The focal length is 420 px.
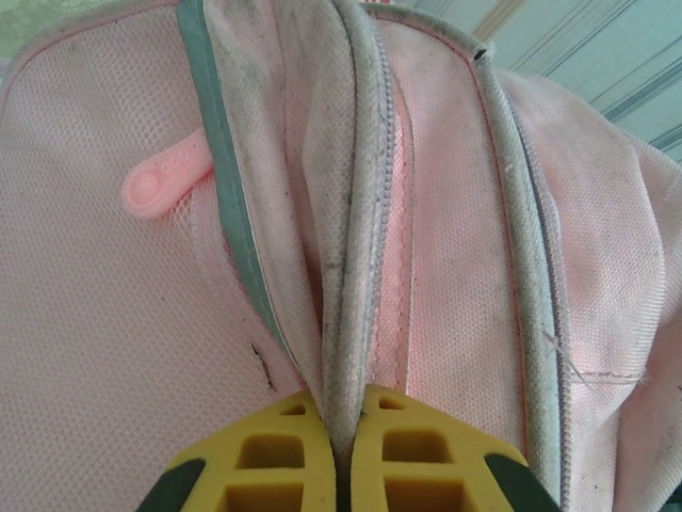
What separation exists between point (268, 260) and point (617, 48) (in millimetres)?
681

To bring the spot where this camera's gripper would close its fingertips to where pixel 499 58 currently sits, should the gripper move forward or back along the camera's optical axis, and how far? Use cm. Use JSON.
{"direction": "forward", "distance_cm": 56.9}

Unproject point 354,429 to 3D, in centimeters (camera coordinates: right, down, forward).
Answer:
(0.3, 3.0, 7.1)

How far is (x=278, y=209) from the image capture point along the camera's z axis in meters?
0.097

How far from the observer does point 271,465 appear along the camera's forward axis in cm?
7.4

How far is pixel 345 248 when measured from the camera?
82mm

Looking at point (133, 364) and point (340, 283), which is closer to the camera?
point (340, 283)

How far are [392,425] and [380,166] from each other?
0.049 m

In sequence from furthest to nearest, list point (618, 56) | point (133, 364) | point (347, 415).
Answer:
point (618, 56) > point (133, 364) > point (347, 415)

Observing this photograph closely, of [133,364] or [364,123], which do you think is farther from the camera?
[133,364]

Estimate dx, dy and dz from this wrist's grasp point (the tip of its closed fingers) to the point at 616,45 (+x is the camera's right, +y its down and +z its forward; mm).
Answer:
(384, -320, 471)

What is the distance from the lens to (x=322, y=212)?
0.278ft

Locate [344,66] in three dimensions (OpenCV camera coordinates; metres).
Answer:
(0.002, -0.041, 0.091)

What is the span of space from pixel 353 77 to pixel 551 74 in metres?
0.669

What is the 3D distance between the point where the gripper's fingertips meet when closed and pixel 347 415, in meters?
0.019

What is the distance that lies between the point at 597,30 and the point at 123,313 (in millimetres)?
702

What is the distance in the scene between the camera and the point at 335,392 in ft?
0.246

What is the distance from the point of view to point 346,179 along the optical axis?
0.277 ft

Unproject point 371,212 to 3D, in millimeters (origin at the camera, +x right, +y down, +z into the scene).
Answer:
(7, -8, 82)

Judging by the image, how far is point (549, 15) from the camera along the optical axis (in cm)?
59.8

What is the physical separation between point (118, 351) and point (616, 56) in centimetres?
70.7

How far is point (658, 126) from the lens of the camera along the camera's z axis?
1.884 ft

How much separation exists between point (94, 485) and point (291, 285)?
7.0cm

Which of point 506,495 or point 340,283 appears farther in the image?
point 340,283

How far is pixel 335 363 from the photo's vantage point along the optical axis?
76mm

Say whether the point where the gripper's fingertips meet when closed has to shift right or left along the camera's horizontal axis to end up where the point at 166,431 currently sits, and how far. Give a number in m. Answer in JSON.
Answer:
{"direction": "left", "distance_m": 0.044}

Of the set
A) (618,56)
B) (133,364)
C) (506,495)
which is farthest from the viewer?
(618,56)
